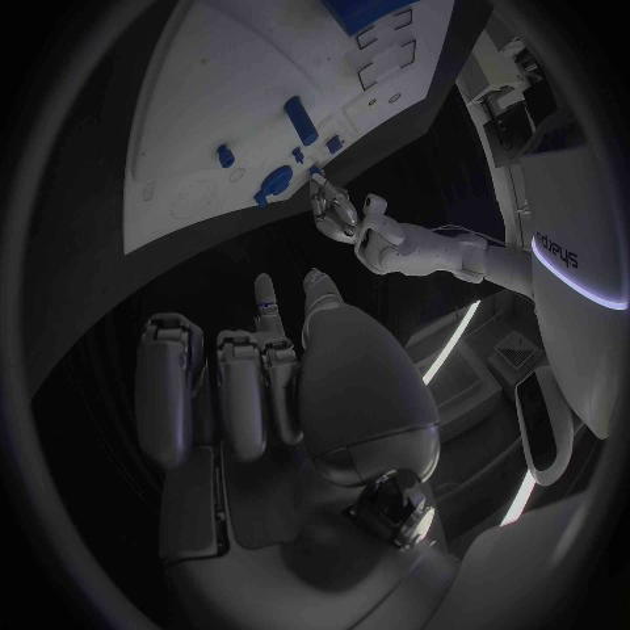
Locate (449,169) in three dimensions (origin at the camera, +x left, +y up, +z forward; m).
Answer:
(-1.008, 0.837, 0.880)

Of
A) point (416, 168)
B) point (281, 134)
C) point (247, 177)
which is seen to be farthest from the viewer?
point (416, 168)

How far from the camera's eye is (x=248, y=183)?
0.234 metres

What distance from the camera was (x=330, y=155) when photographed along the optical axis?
1.049 feet

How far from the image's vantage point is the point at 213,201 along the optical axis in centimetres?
20.9

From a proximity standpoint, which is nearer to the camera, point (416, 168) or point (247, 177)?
point (247, 177)

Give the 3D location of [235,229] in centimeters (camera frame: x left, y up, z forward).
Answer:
(18.0, 16.2, 38.1)

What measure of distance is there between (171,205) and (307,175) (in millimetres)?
307

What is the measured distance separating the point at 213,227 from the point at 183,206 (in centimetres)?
12.9

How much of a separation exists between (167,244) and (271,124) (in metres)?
0.213

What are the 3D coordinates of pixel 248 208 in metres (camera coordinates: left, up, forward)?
(0.127, 0.173, 0.323)

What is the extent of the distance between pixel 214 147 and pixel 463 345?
103.96 inches

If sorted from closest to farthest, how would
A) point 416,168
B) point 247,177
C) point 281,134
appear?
point 281,134, point 247,177, point 416,168

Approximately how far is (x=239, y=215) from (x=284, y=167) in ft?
0.431

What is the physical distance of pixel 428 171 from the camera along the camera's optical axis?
939 mm

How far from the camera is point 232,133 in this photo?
111 millimetres

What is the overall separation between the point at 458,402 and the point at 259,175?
7.682ft

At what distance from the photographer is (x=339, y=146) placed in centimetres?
24.2

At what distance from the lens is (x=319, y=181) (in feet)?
1.081

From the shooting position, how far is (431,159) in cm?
90.2

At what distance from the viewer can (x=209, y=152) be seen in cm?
11.3

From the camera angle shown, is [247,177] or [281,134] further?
[247,177]
